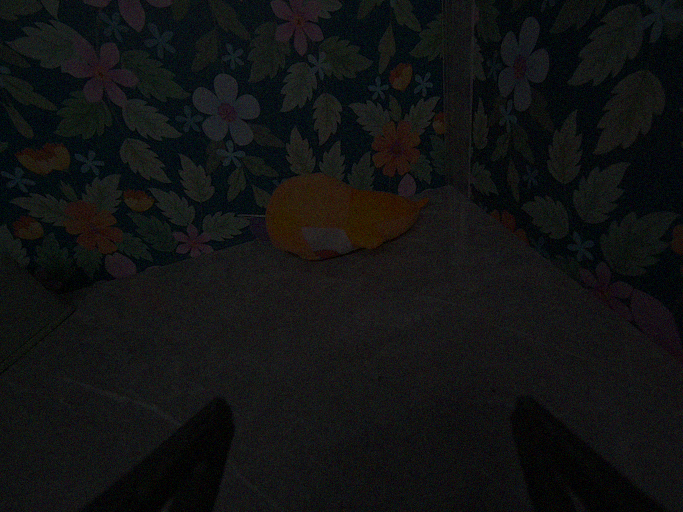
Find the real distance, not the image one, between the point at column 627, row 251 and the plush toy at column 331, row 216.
29.3 cm
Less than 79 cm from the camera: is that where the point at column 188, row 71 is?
Yes
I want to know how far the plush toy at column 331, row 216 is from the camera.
32.6 cm
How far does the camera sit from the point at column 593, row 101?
25.6 cm
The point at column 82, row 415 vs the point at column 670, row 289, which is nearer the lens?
The point at column 670, row 289
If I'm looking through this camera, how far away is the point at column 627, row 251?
25.3 cm
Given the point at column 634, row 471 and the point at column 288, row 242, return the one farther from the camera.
The point at column 288, row 242
